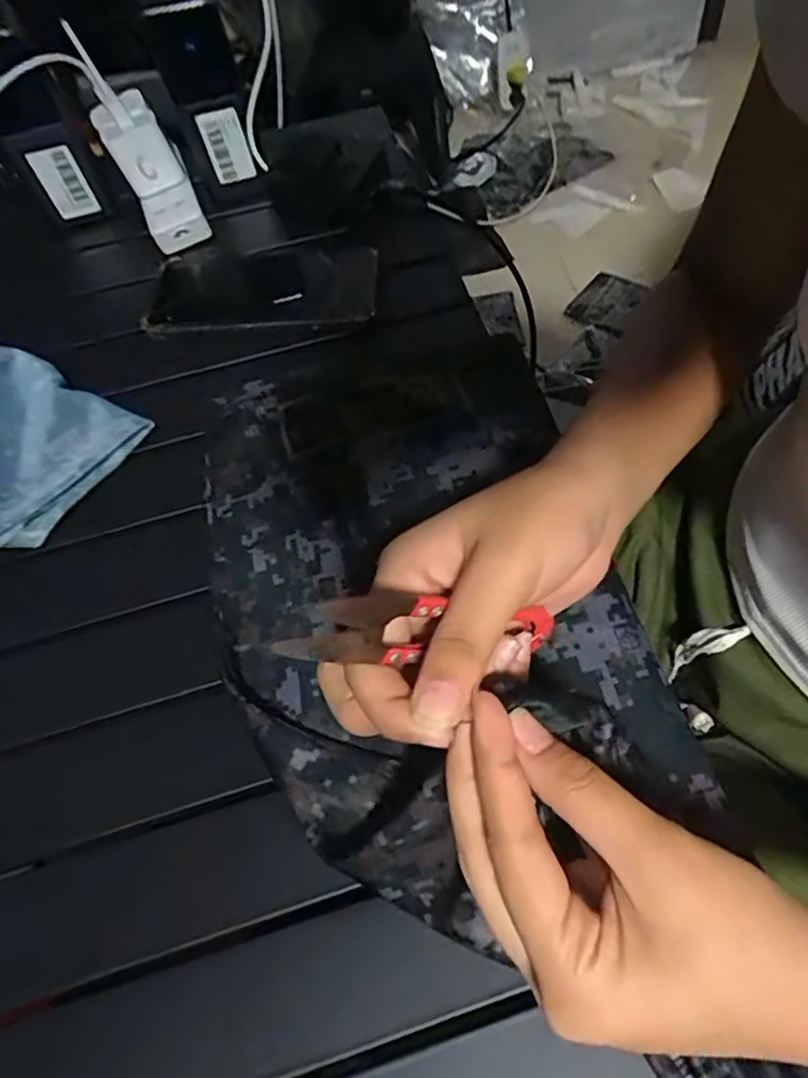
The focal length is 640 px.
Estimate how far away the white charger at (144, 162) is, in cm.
49.2
